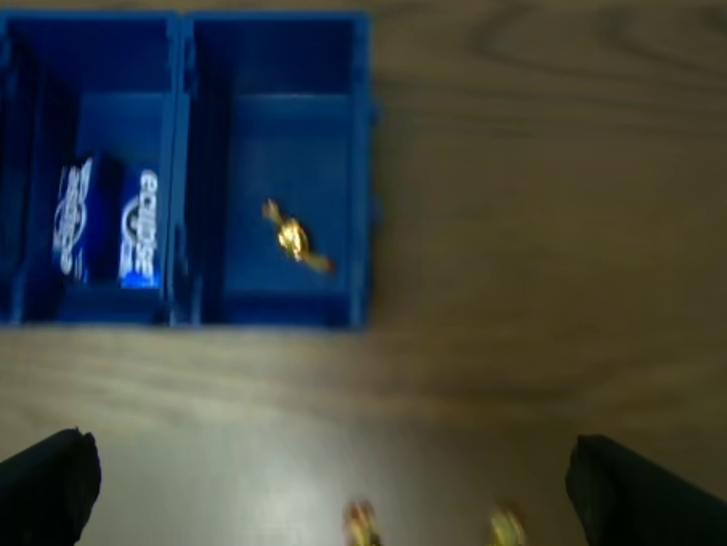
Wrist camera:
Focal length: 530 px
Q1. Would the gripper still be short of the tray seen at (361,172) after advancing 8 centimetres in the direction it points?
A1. yes

